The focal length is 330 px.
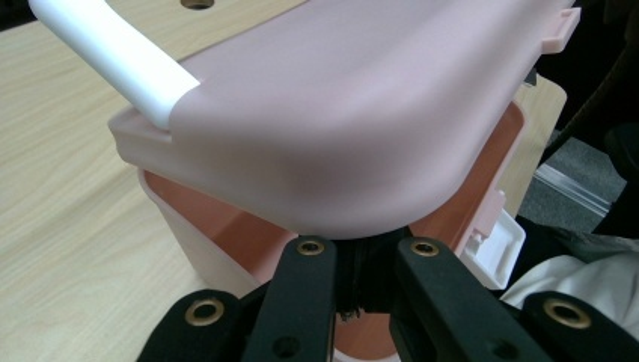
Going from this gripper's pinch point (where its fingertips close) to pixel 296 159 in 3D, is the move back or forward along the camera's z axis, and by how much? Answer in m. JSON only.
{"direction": "back", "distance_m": 0.037}

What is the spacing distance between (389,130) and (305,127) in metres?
0.019

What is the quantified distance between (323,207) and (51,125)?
0.367 metres

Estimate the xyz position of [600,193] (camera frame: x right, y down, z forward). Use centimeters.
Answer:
(103.6, 4.7, 119.6)

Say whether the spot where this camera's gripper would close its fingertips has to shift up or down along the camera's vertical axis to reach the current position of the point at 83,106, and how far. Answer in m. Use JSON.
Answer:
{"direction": "up", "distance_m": 0.087}

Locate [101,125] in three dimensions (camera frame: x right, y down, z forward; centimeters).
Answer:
(-22.3, -5.6, 33.2)

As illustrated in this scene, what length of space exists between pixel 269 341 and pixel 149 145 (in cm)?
11.1

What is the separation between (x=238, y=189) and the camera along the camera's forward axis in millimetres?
97

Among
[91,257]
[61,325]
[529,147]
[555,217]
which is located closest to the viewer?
[61,325]

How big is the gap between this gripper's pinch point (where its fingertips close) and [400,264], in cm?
4.3

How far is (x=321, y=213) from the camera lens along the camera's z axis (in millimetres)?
82

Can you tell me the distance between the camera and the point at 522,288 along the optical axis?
330 millimetres

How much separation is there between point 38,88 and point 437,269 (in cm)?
44.8

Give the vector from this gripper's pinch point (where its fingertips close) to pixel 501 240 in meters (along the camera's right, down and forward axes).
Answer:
(0.097, 0.027, 0.078)

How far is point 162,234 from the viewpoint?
0.275m

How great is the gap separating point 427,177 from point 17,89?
446mm

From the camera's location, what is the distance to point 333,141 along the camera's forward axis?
0.239 feet

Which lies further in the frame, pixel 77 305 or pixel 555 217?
pixel 555 217

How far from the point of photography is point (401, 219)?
0.269 feet

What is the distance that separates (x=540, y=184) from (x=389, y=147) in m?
1.425

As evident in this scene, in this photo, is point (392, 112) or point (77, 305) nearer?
point (392, 112)

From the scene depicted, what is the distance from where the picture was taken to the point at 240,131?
0.084 meters

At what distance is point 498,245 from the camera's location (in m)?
0.189

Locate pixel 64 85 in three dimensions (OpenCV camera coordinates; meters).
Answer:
(-0.282, -0.106, 0.357)

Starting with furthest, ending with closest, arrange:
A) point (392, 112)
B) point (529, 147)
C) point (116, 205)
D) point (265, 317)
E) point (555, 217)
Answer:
point (555, 217) → point (529, 147) → point (116, 205) → point (392, 112) → point (265, 317)

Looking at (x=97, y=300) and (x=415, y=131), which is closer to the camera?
(x=415, y=131)

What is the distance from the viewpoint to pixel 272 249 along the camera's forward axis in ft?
0.916
